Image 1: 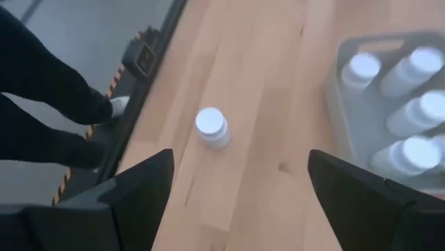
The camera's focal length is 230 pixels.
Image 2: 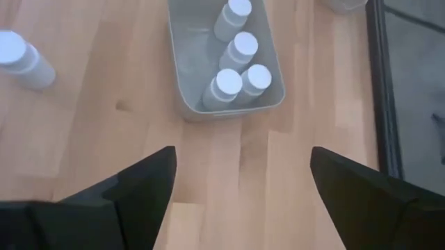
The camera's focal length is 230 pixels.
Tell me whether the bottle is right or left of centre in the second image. Left
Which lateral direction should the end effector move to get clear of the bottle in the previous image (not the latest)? Left
